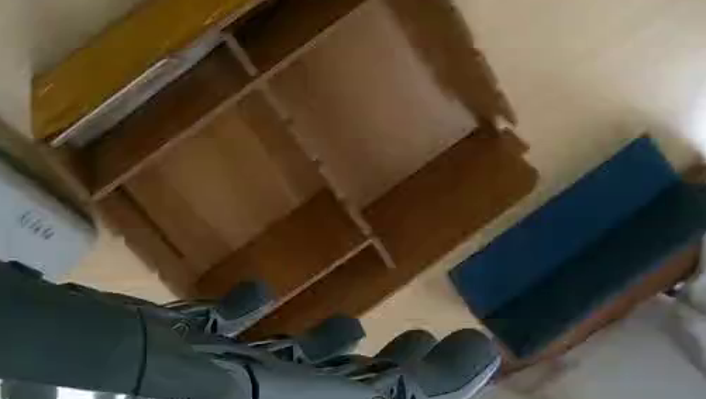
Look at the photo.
The scene depth at the surface at [267, 182] is 35.5 centimetres.
Of the surface at [491, 315] and the surface at [193, 215], the more remote from the camera is the surface at [491, 315].
The distance from the camera to the surface at [155, 191] is 33.7 centimetres.
Along the camera's viewing axis, the surface at [343, 75] is 34.3 centimetres out.
The estimated distance from the surface at [267, 182] to the surface at [250, 203] is 1.6 centimetres.
